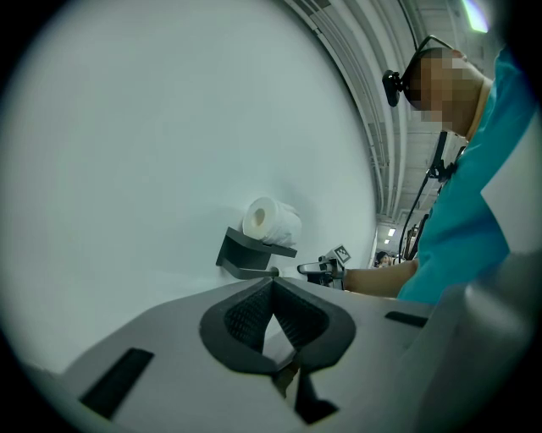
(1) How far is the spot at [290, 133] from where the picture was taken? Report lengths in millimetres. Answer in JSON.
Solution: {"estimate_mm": 396}
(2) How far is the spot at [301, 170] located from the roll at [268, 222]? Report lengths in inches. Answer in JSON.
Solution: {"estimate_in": 11.9}
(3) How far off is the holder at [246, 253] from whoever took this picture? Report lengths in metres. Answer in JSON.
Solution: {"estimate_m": 0.330}
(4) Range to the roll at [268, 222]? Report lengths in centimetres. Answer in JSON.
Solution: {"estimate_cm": 24.5}
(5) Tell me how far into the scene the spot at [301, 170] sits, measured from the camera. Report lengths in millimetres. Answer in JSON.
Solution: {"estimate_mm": 454}
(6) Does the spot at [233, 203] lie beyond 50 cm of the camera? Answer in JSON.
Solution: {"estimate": false}
